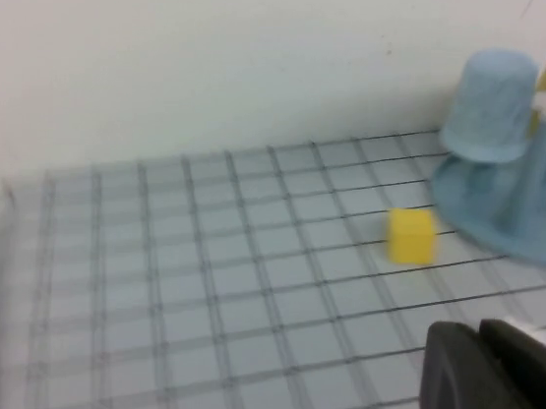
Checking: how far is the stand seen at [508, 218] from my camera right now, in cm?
I'd estimate 61.6 cm.
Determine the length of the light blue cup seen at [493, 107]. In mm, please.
Approximately 110 mm.
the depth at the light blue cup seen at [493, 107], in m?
I'd estimate 0.558 m.
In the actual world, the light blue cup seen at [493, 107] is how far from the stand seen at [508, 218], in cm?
Looks like 12.5 cm.
